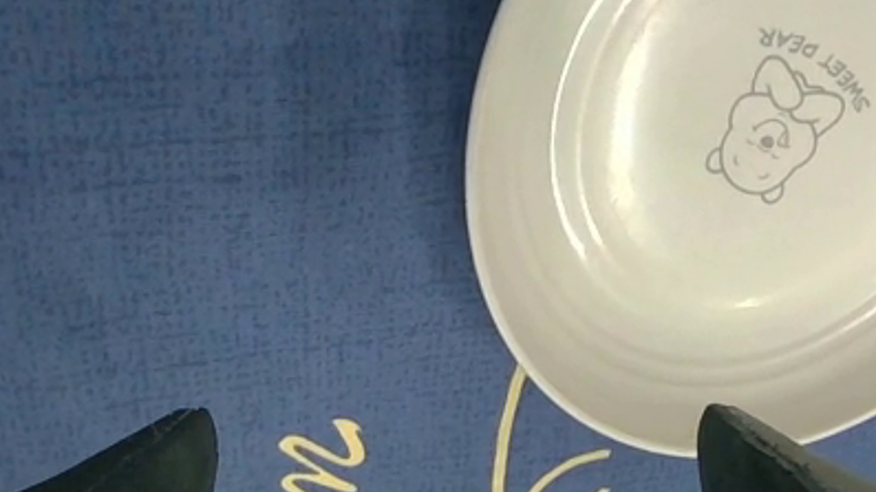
sideways offset of the round cream plate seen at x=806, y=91 from fingertips (mm; count right as positive): 98
sensor-to-woven blue cloth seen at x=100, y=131 distance (mm): 201
gripper approach offset of the round cream plate (mm): 122
sideways move to the woven blue cloth (mm; count right as positive): -83
